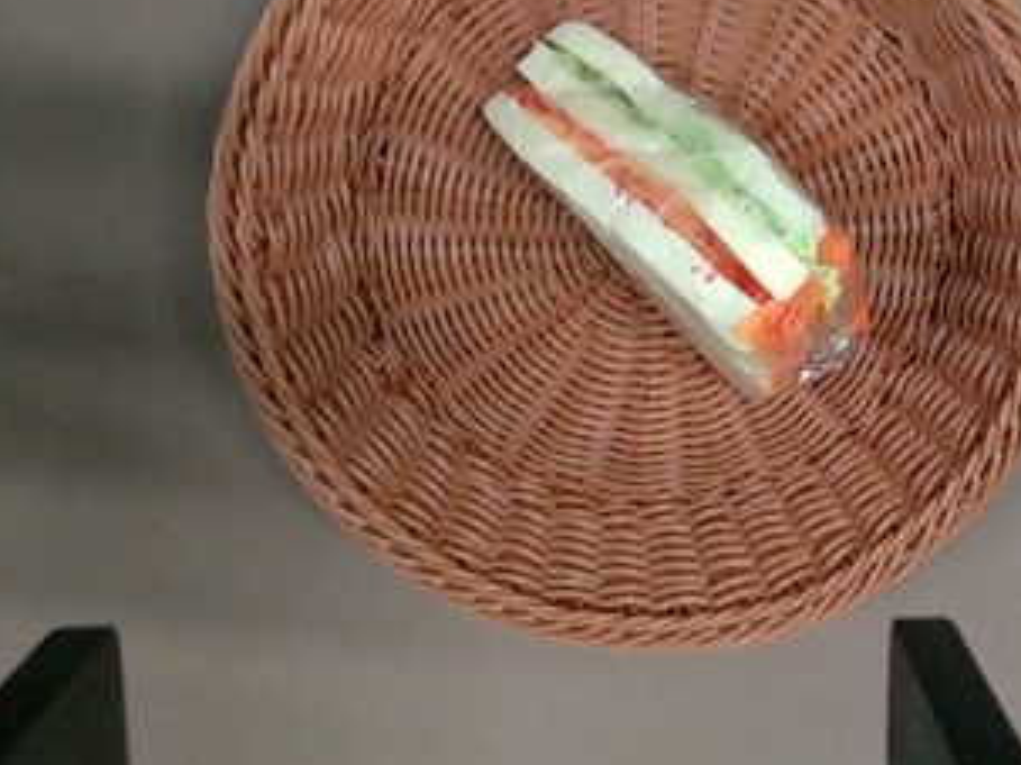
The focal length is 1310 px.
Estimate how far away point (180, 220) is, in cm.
49.6
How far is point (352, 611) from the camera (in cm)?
53.5
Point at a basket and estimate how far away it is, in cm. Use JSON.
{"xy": [315, 358], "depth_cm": 46.5}
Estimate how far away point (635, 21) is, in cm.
46.1
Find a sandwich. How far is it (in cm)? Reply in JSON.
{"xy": [672, 203], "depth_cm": 38.6}
